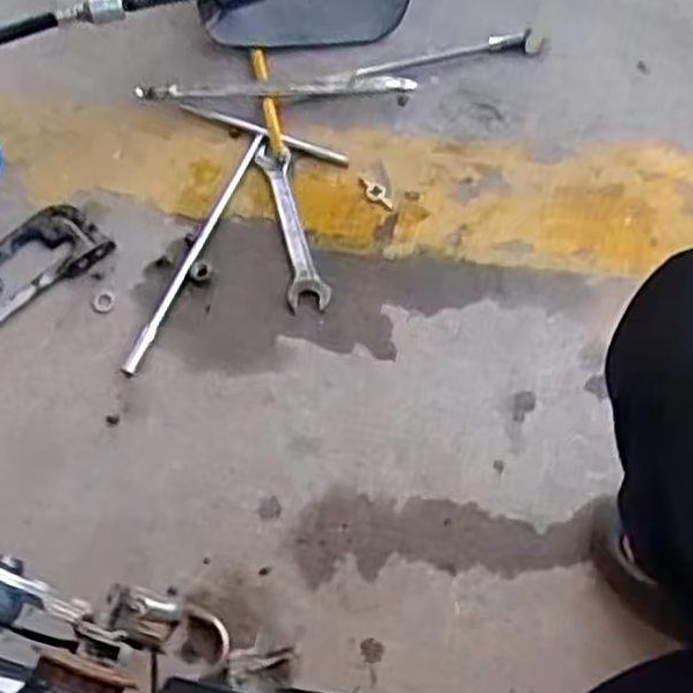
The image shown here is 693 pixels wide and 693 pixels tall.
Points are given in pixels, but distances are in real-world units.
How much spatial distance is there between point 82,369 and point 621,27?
2.178 ft

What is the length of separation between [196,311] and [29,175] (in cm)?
23.9

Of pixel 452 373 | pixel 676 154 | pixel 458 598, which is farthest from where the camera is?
pixel 676 154

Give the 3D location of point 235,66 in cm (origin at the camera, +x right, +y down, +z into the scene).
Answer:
(-11.8, -29.6, 94.6)

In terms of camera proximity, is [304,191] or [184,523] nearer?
[184,523]

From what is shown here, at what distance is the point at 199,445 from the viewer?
0.797 metres

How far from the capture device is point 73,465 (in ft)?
2.593

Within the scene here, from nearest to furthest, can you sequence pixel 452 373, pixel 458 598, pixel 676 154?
pixel 458 598 < pixel 452 373 < pixel 676 154

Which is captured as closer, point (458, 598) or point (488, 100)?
point (458, 598)

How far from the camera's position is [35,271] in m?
0.863

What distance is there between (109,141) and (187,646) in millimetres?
515

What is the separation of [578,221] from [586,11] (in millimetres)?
256

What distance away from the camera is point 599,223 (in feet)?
2.826

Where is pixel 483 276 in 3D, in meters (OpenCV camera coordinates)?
(0.131, -0.067, 0.850)

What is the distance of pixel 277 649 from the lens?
71.6 centimetres

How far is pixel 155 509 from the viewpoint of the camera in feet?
2.543

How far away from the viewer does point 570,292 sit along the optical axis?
84.0 cm

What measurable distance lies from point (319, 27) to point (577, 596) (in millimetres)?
629

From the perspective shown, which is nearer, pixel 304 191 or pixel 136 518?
pixel 136 518

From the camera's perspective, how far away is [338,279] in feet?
2.788

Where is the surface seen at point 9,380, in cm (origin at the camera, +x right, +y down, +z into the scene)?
(-31.8, 3.3, 82.3)

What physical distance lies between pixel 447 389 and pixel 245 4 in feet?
1.519

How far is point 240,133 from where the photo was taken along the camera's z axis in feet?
3.008
